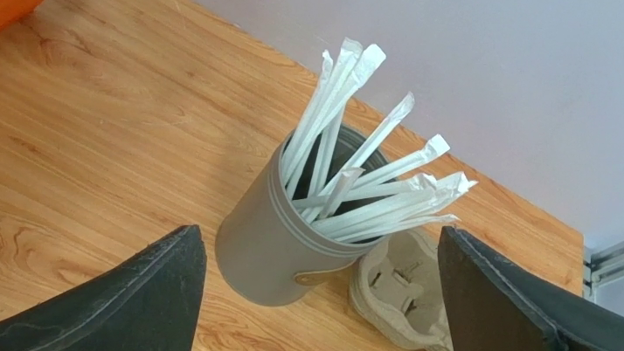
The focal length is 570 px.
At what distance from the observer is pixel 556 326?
0.081 meters

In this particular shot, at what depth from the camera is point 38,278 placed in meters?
0.450

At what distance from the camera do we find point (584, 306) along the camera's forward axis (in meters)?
0.091

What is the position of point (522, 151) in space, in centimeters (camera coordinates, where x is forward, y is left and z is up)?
(67.5, -25.5, 2.9)

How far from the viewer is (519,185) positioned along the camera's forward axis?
72.1 cm

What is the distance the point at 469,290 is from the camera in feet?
0.392

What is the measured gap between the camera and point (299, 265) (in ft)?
1.430

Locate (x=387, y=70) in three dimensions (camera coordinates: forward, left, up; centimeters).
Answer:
(64.6, -8.8, 12.1)

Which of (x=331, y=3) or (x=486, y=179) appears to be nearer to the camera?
(x=331, y=3)

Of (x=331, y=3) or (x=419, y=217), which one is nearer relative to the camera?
(x=419, y=217)

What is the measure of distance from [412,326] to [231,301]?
163mm

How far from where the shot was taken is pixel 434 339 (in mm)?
502

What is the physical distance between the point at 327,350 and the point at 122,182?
0.798ft

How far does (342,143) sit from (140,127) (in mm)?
213

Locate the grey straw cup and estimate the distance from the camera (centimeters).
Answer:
(279, 244), 42.8 centimeters

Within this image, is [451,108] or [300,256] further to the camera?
[451,108]

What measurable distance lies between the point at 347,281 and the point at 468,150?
9.84 inches

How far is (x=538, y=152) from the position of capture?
0.669m
